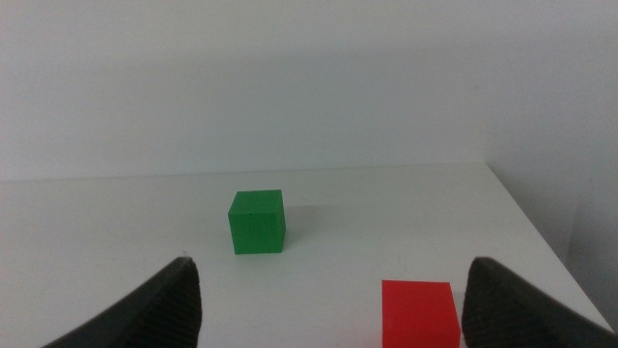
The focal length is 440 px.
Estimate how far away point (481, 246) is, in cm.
45.1
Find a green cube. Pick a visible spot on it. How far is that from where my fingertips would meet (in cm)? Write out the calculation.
Where the fingertips would meet: at (333, 289), depth ≈ 11.9 cm
Green cube: at (256, 217), depth ≈ 43.9 cm
Forward = object depth − fingertip depth = 43.9 − 11.9 = 32.0 cm
Right of the fingertips ≈ -6.0 cm
Down from the fingertips ≈ 1.3 cm
Total distance = √(forward² + right² + down²) = √(32.0² + (-6.0)² + 1.3²) = 32.6 cm
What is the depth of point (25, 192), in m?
0.58
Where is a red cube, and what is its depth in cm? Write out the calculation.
Location: (419, 314)
Edges: (382, 314), (456, 314)
Size in the image = 456 − 382 = 74 px
Real size ≈ 4.8 cm
Depth = focal length × real size / size in the image = 440 × 4.8 / 74 = 28.5 cm
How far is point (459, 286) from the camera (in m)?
0.40
